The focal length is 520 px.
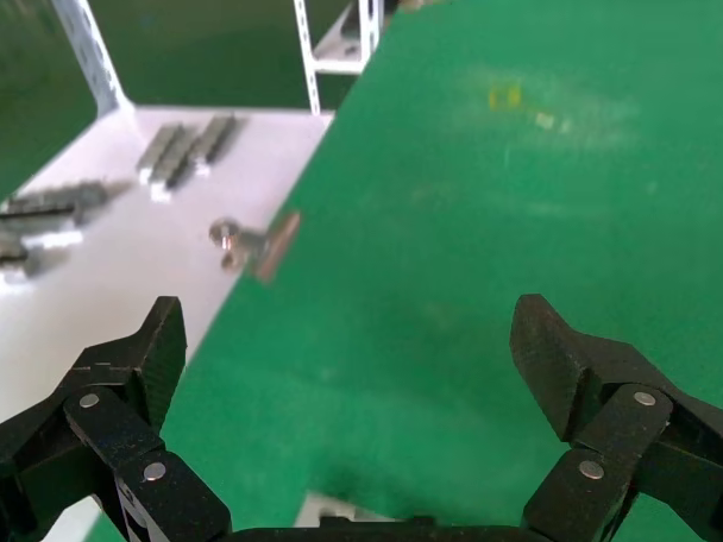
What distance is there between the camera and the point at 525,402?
29.7cm

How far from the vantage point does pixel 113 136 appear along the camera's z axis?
778mm

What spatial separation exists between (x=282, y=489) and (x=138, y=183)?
53.6 centimetres

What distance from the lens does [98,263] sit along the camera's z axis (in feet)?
1.875

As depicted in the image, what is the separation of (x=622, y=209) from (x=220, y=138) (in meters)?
0.524

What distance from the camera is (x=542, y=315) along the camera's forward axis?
0.473ft

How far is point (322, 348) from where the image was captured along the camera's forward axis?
32.7cm

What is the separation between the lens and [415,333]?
33.3 centimetres

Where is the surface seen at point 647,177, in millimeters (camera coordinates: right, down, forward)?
(221, -72, 425)

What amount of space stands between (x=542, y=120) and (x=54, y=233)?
572 millimetres

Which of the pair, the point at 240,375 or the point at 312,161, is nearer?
the point at 240,375

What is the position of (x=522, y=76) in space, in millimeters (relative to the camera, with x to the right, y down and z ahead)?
(162, -198, 547)

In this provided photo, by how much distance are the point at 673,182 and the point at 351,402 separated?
12.04 inches

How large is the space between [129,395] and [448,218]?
32.5 centimetres

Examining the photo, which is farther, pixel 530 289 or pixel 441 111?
pixel 441 111

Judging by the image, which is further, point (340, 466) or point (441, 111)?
point (441, 111)

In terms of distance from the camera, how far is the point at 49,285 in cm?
55.7

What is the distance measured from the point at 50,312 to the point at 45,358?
0.063 m

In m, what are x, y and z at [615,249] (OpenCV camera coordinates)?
(0.173, -0.015, 0.374)

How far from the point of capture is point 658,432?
0.100 metres

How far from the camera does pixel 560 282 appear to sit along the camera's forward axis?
357 millimetres
